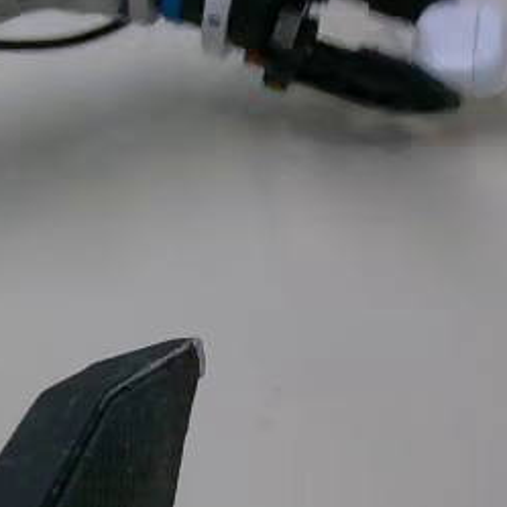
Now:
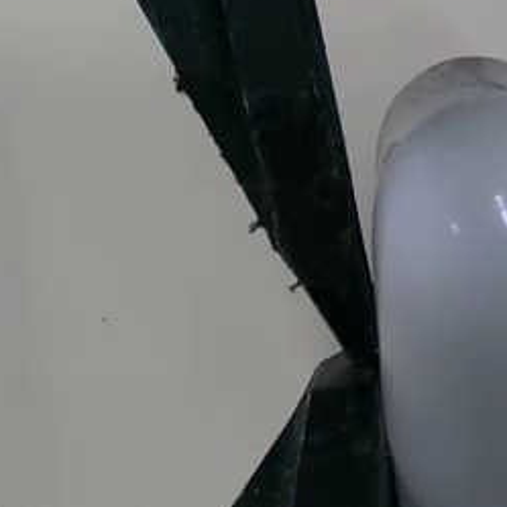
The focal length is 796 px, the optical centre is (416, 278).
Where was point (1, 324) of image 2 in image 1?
[264, 270]
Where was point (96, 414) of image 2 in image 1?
[331, 318]
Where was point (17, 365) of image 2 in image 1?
[277, 292]
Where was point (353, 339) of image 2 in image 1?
on the gripper
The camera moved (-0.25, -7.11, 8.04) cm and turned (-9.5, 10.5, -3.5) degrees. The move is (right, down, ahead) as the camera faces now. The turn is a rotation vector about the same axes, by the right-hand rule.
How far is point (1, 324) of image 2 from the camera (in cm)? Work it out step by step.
In image 1: (264, 270)
Lens distortion: small
Corrected for the turn = (264, 270) rotated by (9.5, -10.5, 3.5) degrees = (106, 117)
Shift in y = 117 − 324 = -207 px
Pixels from centre = 117 − 278 = -161 px
Depth = (focal length × move down − pixels from centre × move ahead) ÷ shift = (796 × (-7.11) − (-161) × 8.04) ÷ (-207) = (-5659.56 − (-1294.44)) ÷ (-207) = -4365.12 ÷ (-207) = 21.1 cm
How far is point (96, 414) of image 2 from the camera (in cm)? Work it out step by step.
In image 1: (331, 318)
Lens distortion: small
Corrected for the turn = (331, 318) rotated by (9.5, -10.5, 3.5) degrees = (179, 174)
Shift in y = 174 − 414 = -240 px
Pixels from centre = 174 − 278 = -104 px
Depth = (focal length × move down − pixels from centre × move ahead) ÷ shift = (796 × (-7.11) − (-104) × 8.04) ÷ (-240) = (-5659.56 − (-836.16)) ÷ (-240) = -4823.4 ÷ (-240) = 20.1 cm
